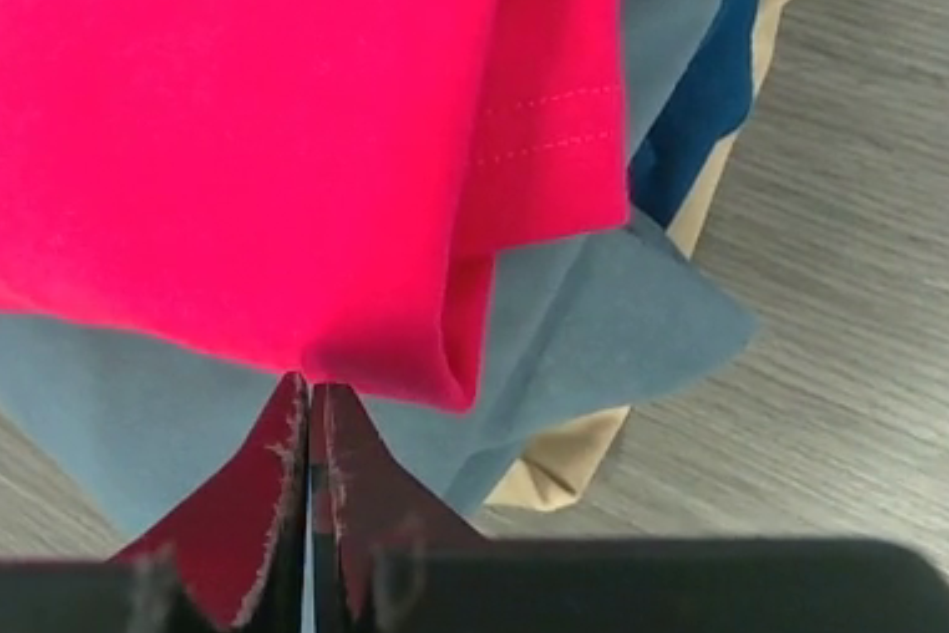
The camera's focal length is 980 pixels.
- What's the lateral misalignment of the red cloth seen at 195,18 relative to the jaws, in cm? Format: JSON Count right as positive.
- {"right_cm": -2.1}
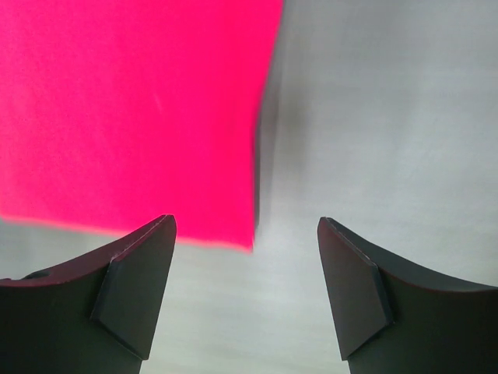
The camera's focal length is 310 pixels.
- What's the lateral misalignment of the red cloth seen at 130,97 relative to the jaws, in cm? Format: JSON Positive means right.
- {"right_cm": -9.0}
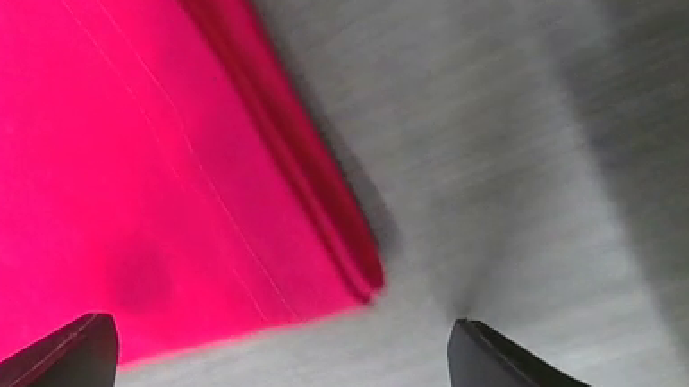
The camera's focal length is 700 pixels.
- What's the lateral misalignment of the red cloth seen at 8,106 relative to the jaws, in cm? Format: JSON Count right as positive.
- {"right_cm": -5.9}
